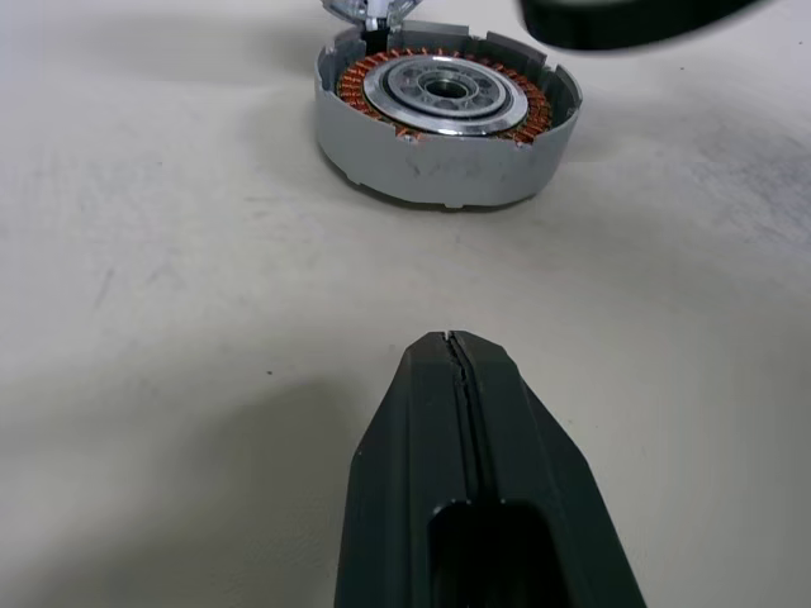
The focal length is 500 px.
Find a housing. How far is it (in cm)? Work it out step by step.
Pixel: (431, 170)
Edge pixels: (317, 99), (571, 131)
Size in the image = √((571 - 317)² + (131 - 99)²) = 256 px
True size ≈ 8.6 cm
Distance = focal length · true size / size in the image = 500 · 8.6 / 256 = 16.8 cm
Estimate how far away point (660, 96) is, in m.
0.25
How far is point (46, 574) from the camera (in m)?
0.09
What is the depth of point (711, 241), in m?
0.18
